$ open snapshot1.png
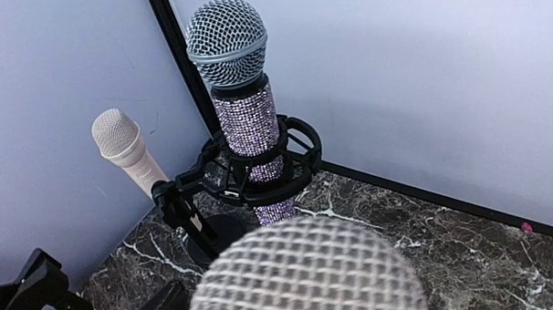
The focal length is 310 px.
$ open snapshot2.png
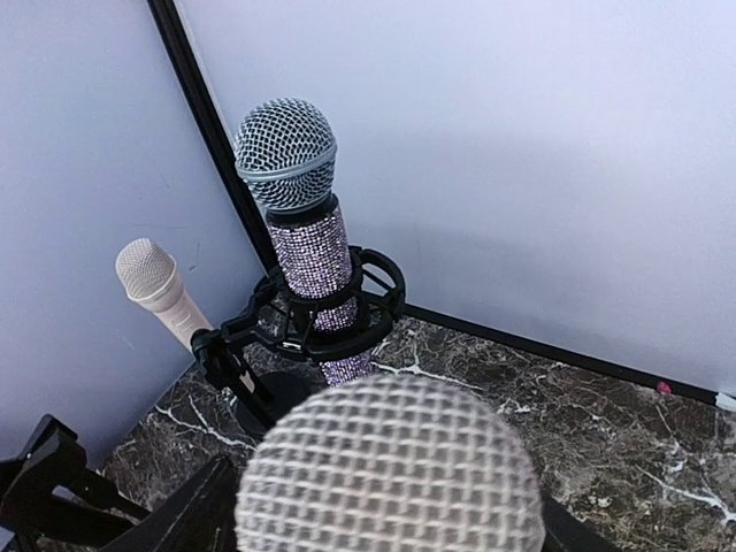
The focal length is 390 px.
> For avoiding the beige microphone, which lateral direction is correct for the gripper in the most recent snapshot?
right
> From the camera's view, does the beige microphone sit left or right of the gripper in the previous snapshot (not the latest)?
left
